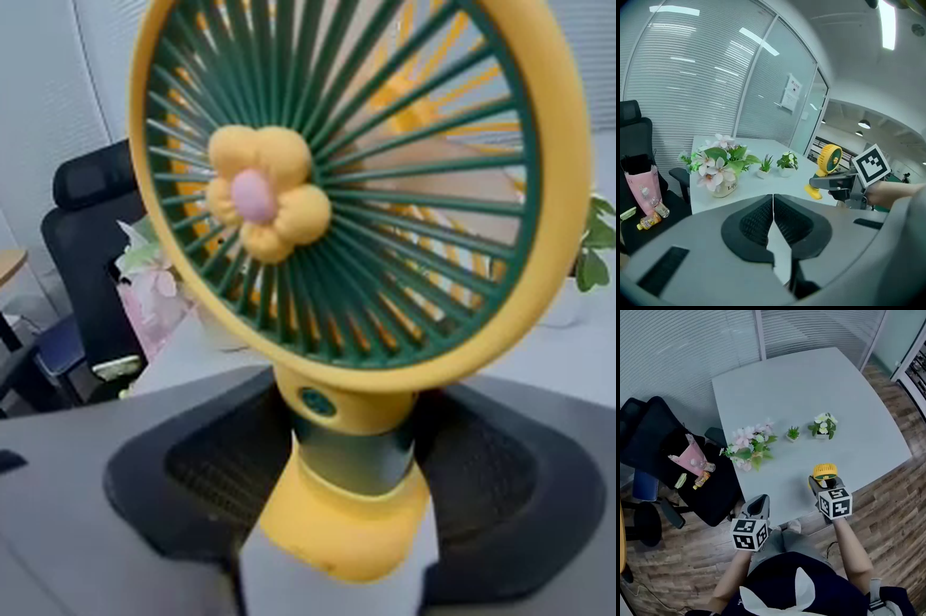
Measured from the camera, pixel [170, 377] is 0.38 m away.
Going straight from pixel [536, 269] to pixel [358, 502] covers 0.12 m.
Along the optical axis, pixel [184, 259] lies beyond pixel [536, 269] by 0.04 m.
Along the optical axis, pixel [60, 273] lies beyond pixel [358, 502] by 0.77 m.
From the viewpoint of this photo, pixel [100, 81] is 0.86 m away.
